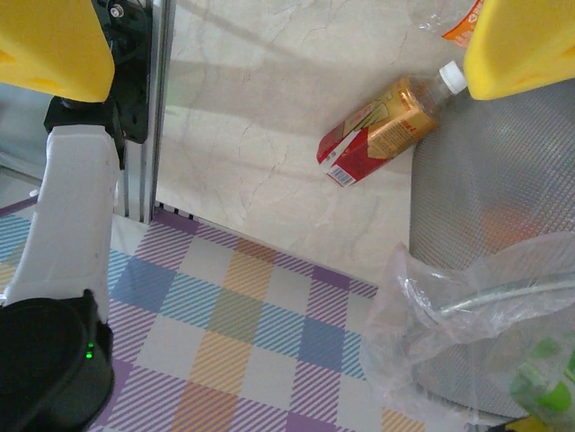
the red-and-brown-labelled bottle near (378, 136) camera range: 387 millimetres
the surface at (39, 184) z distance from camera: 664 millimetres
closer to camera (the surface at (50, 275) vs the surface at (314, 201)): The surface at (50, 275)
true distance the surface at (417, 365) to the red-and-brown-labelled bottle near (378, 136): 232 millimetres
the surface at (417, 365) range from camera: 294 millimetres
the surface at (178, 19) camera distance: 399 millimetres
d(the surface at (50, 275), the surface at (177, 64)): 299 millimetres
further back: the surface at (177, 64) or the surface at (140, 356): The surface at (140, 356)
